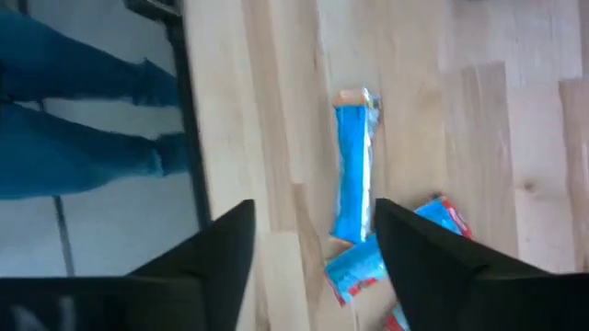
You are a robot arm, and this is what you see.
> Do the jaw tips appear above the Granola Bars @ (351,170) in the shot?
no
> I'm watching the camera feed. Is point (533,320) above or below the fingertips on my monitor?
below
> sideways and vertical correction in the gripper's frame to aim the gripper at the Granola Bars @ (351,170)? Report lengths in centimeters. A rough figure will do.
right by 4 cm, down by 3 cm
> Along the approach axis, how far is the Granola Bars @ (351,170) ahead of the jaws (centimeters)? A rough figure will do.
~13 cm
